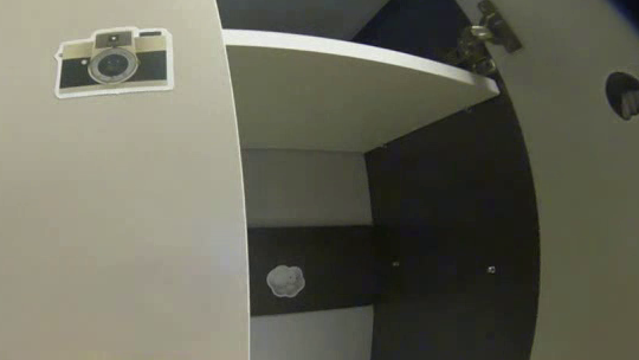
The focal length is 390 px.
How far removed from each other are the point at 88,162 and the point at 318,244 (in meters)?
0.399

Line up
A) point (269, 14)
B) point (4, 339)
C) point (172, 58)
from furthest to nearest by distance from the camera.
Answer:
point (269, 14) > point (172, 58) > point (4, 339)

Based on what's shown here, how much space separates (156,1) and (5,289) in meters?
0.177

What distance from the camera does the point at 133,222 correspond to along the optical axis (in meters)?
0.132

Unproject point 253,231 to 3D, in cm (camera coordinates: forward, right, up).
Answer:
(47.5, -8.4, -7.5)

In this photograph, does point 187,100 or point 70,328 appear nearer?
point 70,328

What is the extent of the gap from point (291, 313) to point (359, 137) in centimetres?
26.8

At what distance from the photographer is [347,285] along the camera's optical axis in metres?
0.511

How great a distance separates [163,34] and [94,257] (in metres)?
0.123

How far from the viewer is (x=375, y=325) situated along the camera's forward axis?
1.636 feet

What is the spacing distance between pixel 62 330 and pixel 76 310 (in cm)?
1.2

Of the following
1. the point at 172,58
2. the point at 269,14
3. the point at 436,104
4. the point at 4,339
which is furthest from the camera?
the point at 269,14

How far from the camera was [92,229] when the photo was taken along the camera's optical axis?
0.414ft

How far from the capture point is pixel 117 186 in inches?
5.26

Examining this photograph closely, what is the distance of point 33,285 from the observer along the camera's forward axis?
0.111 metres

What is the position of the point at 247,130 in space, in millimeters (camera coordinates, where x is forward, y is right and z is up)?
(413, -75, 61)

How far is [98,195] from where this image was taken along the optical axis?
130 mm

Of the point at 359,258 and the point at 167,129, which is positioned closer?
the point at 167,129

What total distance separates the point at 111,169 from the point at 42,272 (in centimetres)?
5.7

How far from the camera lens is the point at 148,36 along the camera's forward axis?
15.8 cm

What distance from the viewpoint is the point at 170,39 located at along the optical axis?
0.161 m

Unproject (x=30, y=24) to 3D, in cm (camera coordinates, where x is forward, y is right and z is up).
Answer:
(14.1, -12.9, 10.5)

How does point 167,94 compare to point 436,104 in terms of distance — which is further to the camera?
point 436,104
